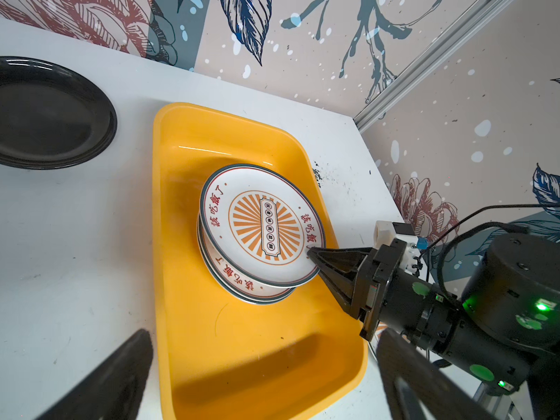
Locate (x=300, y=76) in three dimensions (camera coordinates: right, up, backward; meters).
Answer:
(0.048, 0.309, -0.581)

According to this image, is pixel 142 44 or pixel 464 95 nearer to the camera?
pixel 142 44

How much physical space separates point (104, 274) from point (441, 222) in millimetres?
748

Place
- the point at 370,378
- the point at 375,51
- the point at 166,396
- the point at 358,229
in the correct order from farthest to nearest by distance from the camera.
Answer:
1. the point at 375,51
2. the point at 358,229
3. the point at 370,378
4. the point at 166,396

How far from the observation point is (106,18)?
0.34 metres

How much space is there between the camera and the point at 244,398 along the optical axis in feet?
0.85

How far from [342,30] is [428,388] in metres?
0.62

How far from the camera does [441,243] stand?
2.193ft

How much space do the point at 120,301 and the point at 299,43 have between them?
0.55 m

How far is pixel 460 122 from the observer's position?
0.62 m

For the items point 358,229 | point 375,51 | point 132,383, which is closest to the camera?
point 132,383

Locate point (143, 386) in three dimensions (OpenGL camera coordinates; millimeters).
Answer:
(-52, -63, -87)

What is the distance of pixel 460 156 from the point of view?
0.62 meters

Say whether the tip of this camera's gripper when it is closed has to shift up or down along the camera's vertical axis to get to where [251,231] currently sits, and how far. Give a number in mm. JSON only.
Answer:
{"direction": "up", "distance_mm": 23}

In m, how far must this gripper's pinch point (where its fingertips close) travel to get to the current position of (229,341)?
0.22

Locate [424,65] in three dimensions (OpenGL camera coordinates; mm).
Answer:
(389, 369, -662)

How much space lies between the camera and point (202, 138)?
0.35 m

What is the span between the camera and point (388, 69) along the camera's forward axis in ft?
2.19

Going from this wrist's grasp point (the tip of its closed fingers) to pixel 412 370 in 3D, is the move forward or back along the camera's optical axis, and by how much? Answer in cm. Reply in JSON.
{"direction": "back", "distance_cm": 1.7}

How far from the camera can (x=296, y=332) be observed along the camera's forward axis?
339mm

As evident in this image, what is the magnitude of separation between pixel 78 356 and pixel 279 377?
0.21m

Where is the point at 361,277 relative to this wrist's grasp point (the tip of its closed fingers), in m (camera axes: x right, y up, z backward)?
(0.086, -0.014, -0.144)

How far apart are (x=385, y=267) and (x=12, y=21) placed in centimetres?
54.6

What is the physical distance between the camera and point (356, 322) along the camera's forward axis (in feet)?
1.05

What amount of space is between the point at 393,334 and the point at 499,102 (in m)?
0.70

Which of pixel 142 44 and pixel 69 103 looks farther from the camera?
pixel 142 44

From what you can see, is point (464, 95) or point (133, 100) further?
point (464, 95)
